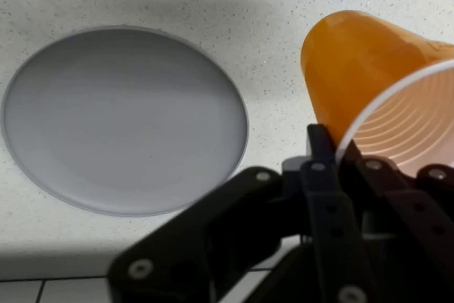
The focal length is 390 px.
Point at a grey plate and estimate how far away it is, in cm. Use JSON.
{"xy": [124, 119], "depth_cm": 43.9}
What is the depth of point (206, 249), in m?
0.095
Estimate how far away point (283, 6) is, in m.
0.392
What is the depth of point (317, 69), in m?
0.190
